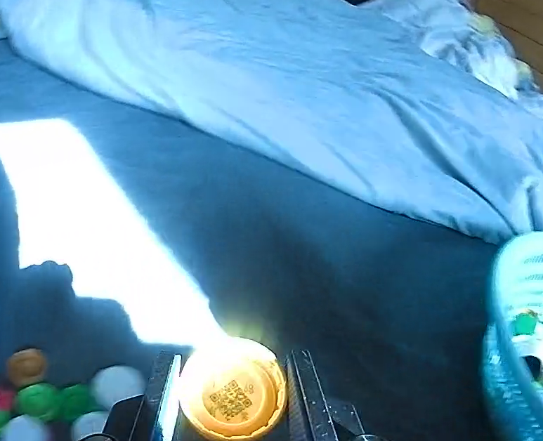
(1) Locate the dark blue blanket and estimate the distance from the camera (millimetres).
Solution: column 298, row 232, 520 millimetres
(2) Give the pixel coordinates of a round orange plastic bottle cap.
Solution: column 233, row 400
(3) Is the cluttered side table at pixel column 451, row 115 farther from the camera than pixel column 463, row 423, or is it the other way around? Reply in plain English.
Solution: I can't spot any cluttered side table.
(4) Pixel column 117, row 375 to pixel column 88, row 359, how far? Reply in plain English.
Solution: It comes to 34 millimetres.
